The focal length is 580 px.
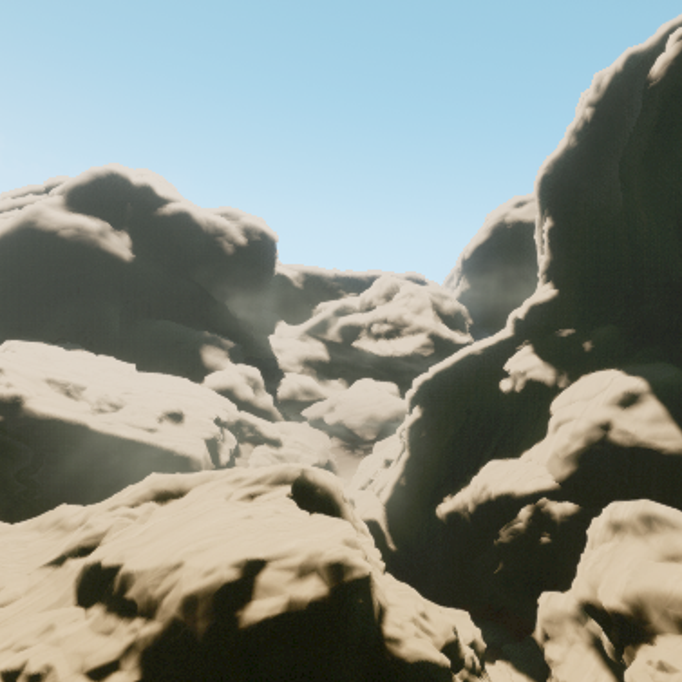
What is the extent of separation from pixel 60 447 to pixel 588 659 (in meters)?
40.2

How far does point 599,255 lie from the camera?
145ft

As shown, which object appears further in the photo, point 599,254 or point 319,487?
point 599,254

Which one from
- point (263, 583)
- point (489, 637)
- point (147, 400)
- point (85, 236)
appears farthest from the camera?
point (85, 236)

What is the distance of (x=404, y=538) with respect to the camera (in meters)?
45.4

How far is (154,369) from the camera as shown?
254 ft

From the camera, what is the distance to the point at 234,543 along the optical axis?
1416 centimetres

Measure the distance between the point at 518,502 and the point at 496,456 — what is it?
7.71m

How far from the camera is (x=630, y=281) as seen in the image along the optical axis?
43.5 m

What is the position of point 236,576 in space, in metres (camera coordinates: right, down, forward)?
(-2.37, 5.45, 12.96)

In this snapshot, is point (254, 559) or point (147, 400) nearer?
point (254, 559)

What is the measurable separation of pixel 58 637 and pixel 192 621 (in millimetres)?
4602

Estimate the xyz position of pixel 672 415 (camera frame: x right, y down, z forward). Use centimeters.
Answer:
(1908, 436, 3133)

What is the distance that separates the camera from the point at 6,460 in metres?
45.9

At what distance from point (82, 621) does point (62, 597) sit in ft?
6.42

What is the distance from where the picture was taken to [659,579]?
790 inches

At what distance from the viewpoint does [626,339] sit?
4085 centimetres

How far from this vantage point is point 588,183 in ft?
146

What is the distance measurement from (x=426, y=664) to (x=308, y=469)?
30.5 feet

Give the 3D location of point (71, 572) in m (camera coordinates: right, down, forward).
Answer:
(-8.18, 7.20, 17.81)

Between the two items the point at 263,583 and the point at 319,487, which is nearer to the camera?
the point at 263,583

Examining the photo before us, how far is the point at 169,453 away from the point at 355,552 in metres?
37.7

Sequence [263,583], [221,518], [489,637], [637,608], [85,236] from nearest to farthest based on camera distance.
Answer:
[263,583] < [221,518] < [637,608] < [489,637] < [85,236]
